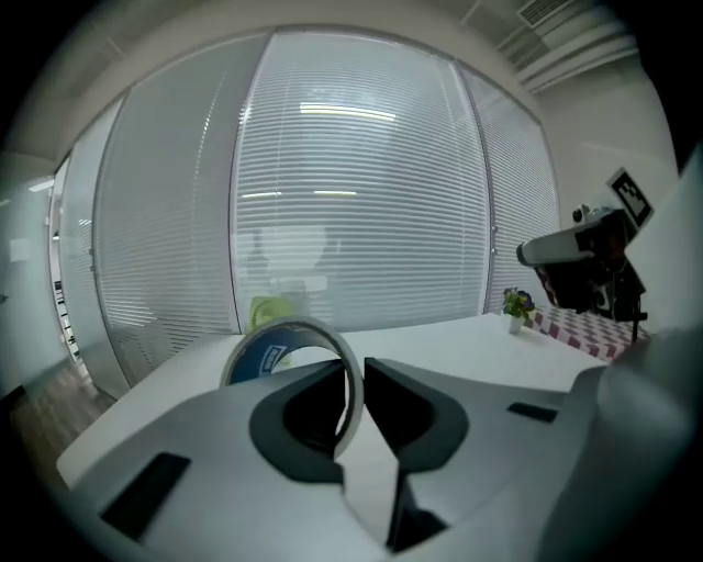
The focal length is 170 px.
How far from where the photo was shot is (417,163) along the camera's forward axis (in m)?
0.514

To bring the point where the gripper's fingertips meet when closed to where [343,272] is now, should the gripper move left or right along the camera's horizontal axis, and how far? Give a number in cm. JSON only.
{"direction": "left", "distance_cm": 3.8}

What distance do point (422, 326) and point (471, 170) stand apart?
2.309 feet

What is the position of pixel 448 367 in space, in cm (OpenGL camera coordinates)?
(22.9, -20.8, -33.6)

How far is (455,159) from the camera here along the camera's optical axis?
1.752 feet

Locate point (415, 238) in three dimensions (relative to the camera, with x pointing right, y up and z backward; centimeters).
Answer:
(22.6, 14.8, -56.0)

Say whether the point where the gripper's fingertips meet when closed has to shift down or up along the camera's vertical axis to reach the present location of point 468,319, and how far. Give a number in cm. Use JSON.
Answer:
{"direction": "down", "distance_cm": 10.7}

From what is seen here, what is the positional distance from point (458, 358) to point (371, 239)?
0.433 m

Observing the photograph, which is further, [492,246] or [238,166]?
[492,246]

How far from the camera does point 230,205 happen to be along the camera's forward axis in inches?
17.17

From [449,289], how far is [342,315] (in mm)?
445

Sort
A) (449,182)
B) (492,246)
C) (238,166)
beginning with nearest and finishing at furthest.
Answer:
1. (238,166)
2. (449,182)
3. (492,246)

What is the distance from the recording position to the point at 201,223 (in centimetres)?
42.1

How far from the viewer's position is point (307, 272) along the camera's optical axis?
518 millimetres

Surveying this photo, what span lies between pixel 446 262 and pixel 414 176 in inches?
13.77

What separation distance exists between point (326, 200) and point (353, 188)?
9.6 centimetres

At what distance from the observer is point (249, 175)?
0.433 meters

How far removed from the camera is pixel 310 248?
0.507m

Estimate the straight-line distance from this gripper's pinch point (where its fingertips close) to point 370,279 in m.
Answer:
0.454

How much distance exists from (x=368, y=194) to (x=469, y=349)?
566 millimetres

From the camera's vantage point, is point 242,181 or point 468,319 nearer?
point 242,181

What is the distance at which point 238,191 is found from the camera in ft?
1.426

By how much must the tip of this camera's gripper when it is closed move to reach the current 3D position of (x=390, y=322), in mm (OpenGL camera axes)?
(133, -102, -484)

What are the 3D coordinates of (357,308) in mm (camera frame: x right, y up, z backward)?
(18, -100, -566)

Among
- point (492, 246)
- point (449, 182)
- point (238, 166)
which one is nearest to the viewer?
point (238, 166)

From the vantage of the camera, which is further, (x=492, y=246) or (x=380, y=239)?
(x=492, y=246)

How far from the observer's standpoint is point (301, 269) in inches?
20.20
